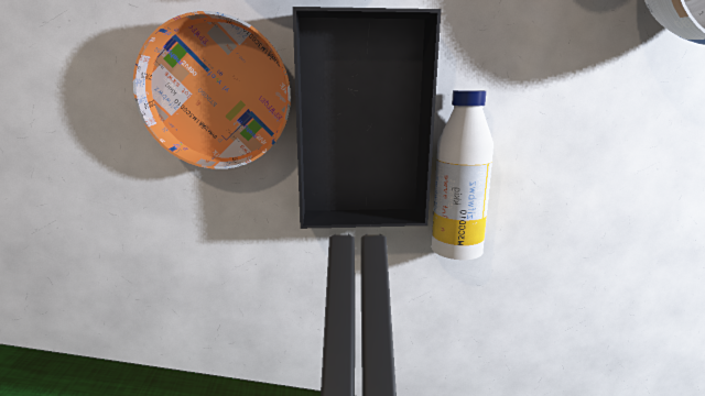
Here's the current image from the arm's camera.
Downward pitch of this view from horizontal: 73 degrees
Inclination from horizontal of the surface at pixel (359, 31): 0 degrees
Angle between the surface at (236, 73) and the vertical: 90 degrees
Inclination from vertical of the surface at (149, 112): 7 degrees
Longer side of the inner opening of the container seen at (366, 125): 7 inches
